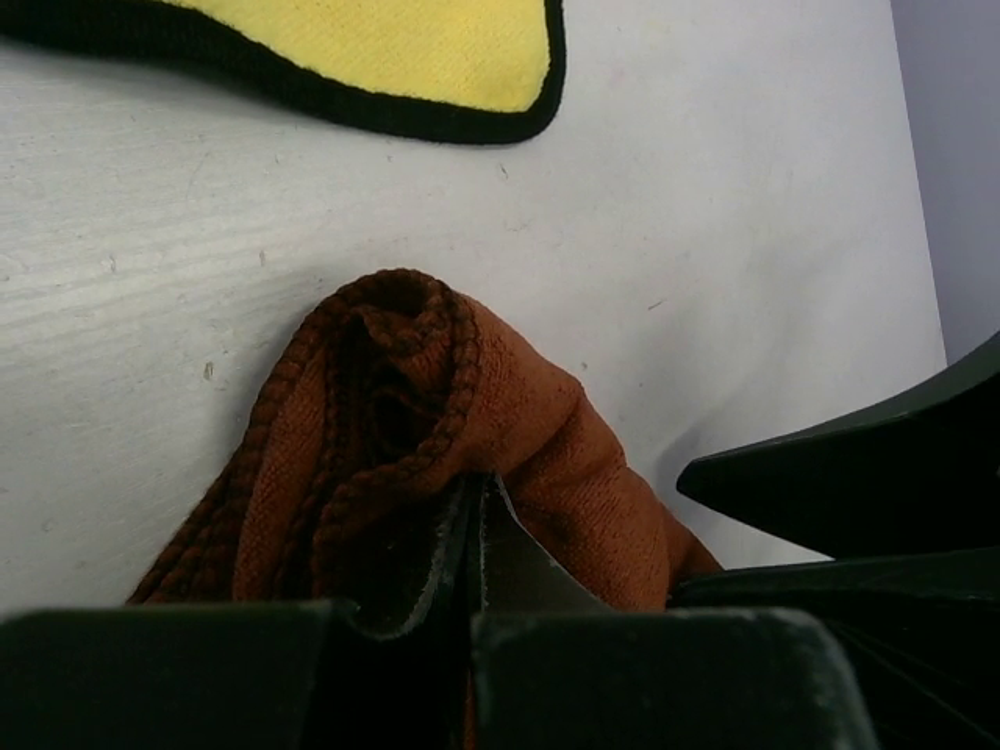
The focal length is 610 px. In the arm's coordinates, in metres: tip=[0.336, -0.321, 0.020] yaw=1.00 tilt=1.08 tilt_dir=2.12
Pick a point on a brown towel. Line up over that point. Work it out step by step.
Brown towel: at (403, 389)
Going straight down, the gripper lands at: (438, 476)
Error right in the picture ~ -0.024 m
Error up in the picture ~ 0.021 m
Picture right, in the arm's axes = (cos(yaw), sin(yaw)) = (cos(1.00), sin(1.00)) = (0.540, 0.841)
Picture up, in the arm's axes = (-sin(yaw), cos(yaw)) = (-0.841, 0.540)
Move = error right * picture right + error up * picture up = -0.024 * (0.540, 0.841) + 0.021 * (-0.841, 0.540) = (-0.031, -0.009) m
New position = tip + move = (0.336, -0.321) + (-0.031, -0.009) = (0.305, -0.330) m
Distance to move = sqrt((-0.031)**2 + (-0.009)**2) = 0.032 m
Already lined up (within 0.02 m)? 0.032 >= 0.02, so no
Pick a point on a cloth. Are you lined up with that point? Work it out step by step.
Cloth: at (466, 71)
Going straight down, the gripper lands at: (438, 476)
Error right in the picture ~ 0.004 m
Error up in the picture ~ 0.112 m
Picture right, in the arm's axes = (cos(yaw), sin(yaw)) = (cos(1.00), sin(1.00)) = (0.540, 0.841)
Picture up, in the arm's axes = (-sin(yaw), cos(yaw)) = (-0.841, 0.540)
Move = error right * picture right + error up * picture up = 0.004 * (0.540, 0.841) + 0.112 * (-0.841, 0.540) = (-0.092, 0.064) m
New position = tip + move = (0.336, -0.321) + (-0.092, 0.064) = (0.244, -0.257) m
Distance to move = sqrt((-0.092)**2 + 0.064**2) = 0.112 m
Lined up (within 0.02 m)? 0.112 >= 0.02, so no
